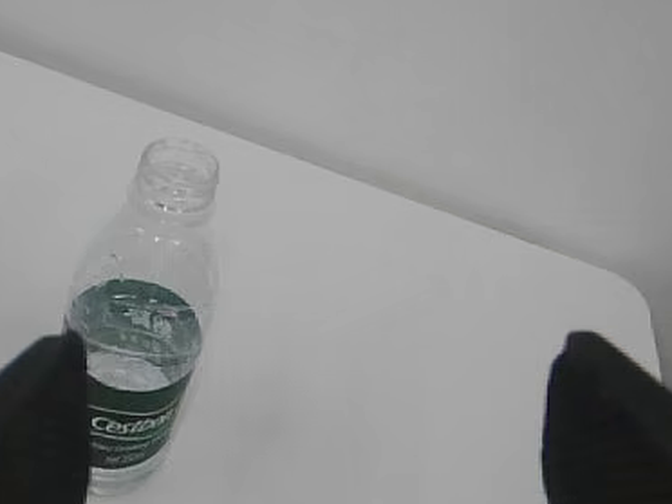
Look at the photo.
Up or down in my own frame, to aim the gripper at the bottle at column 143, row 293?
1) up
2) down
2)
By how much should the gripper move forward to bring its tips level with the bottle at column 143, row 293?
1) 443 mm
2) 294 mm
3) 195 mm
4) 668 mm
3)
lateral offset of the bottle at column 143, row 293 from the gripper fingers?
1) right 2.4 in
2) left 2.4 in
2)
